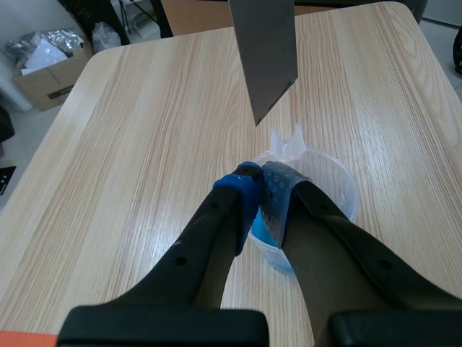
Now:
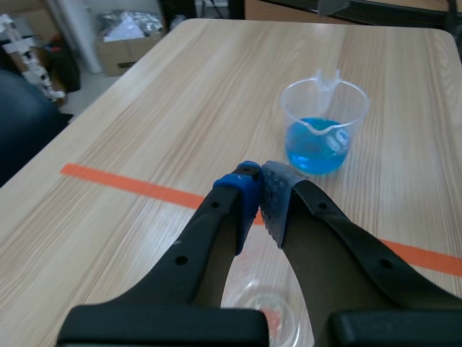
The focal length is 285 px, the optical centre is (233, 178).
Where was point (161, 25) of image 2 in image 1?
[81, 40]
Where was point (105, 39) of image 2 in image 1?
[24, 72]
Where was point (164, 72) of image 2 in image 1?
[83, 140]
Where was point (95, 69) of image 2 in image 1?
[24, 107]
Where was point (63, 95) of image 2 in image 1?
out of view
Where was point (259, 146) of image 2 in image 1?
hidden
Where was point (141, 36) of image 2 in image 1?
[63, 58]
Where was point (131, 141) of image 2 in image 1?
[60, 265]
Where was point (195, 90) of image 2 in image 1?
[126, 159]
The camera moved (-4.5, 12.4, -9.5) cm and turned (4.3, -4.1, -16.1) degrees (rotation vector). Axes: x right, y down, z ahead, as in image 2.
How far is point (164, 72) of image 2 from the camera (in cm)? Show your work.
Same point in image 1: (83, 140)
Lens distortion: small
Corrected for the turn = (83, 140) rotated by (-4.3, 4.1, 16.1) degrees = (122, 127)
Shift in y = 127 − 72 = 55 px
Pixels from centre = 127 − 178 = -51 px
Depth = (focal length × move down − pixels from centre × move ahead) ÷ shift = (285 × 12.4 − (-51) × (-9.5)) ÷ 55 = (3534 − 484.5) ÷ 55 = 3049.5 ÷ 55 = 55.4 cm
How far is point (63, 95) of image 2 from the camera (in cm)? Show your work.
Same point in image 1: out of view, so can't triangulate
Depth ≈ 177.7 cm
